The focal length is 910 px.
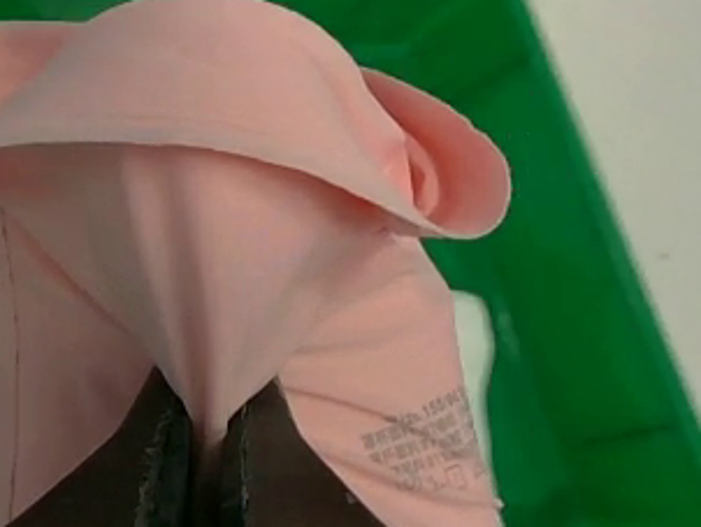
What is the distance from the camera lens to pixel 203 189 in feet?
0.371

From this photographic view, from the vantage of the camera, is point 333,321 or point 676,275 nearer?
point 333,321

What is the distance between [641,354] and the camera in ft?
1.116

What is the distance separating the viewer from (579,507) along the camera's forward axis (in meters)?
0.366

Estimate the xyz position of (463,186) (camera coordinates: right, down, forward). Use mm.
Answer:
(18, -13, 151)

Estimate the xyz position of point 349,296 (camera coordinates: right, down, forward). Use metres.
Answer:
(0.000, 0.005, 0.152)

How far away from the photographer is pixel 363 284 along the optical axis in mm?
154

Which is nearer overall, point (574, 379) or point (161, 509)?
point (161, 509)

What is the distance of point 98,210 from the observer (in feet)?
0.390

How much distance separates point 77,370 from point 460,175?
69 millimetres

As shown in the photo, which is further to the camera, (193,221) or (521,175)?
(521,175)

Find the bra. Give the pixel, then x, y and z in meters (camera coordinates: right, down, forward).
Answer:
[189, 170], at (-0.020, -0.012, 0.113)

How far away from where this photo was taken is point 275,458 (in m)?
0.099

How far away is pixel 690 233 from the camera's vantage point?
47.7 cm

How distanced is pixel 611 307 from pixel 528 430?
61mm

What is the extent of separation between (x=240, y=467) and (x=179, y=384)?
0.068ft

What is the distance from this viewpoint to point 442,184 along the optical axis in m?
0.151

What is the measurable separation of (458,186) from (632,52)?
388mm
